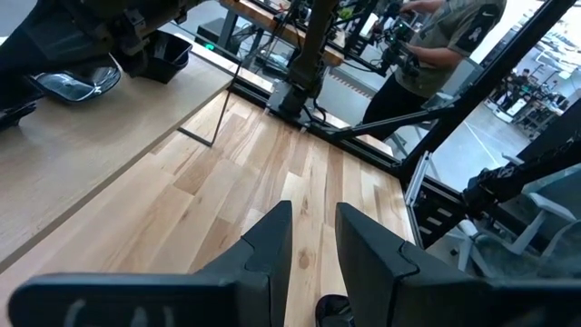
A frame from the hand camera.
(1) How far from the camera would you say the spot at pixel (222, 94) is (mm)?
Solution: 758
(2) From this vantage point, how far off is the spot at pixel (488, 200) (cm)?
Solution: 86.8
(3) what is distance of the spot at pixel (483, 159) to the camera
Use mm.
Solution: 3540
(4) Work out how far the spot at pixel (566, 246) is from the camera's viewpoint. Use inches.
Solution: 71.0
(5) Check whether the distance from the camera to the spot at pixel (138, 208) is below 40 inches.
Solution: Yes
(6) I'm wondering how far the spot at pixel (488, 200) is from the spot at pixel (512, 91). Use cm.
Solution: 444.3
